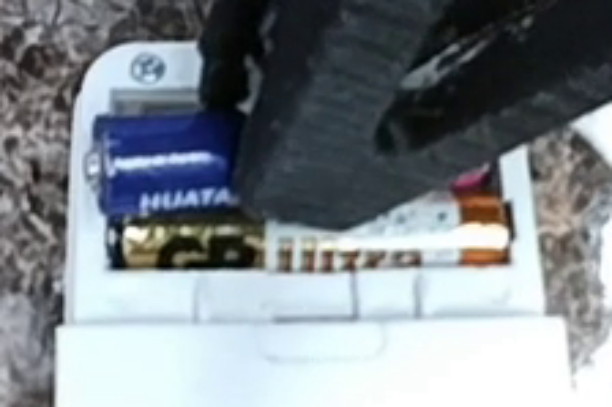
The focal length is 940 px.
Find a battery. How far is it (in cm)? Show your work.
Pixel: (159, 165)
Edges: (163, 113), (163, 214)
Size in the image = 214 - 113 = 101 px
Actual size ≈ 1.1 cm
Depth = focal length · actual size / size in the image = 940 · 1.1 / 101 = 10.2 cm
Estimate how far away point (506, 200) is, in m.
0.105
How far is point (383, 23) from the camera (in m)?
0.069
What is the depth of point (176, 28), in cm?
12.1
